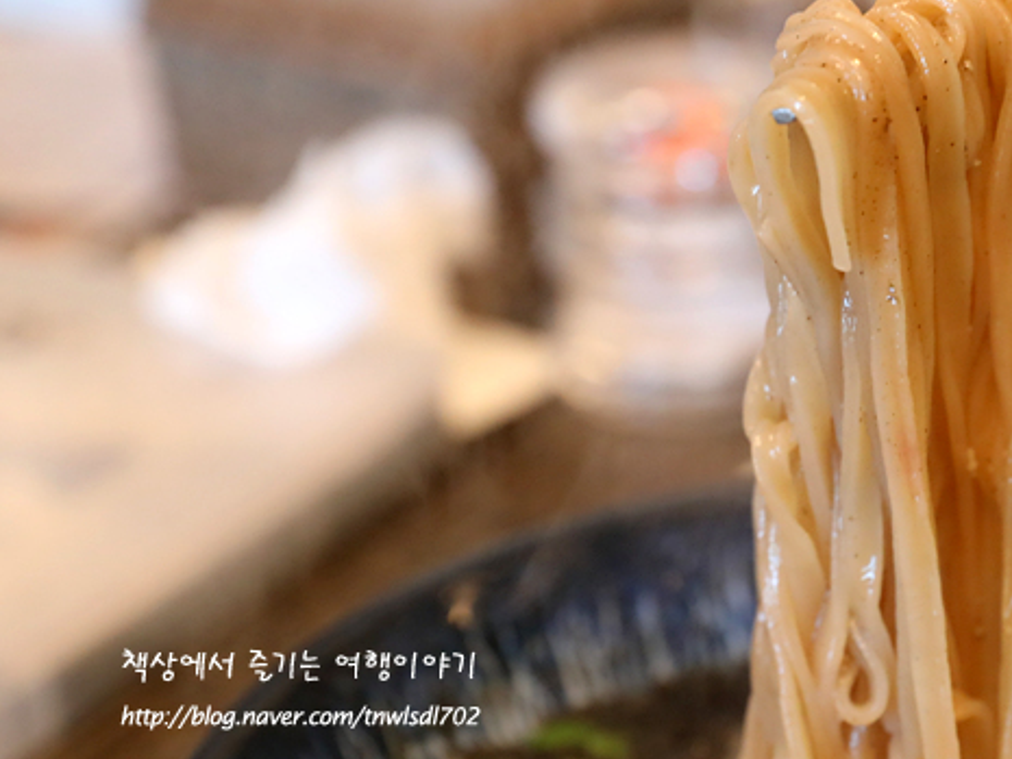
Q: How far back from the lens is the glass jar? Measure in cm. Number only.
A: 46
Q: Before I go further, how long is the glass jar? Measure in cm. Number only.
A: 8
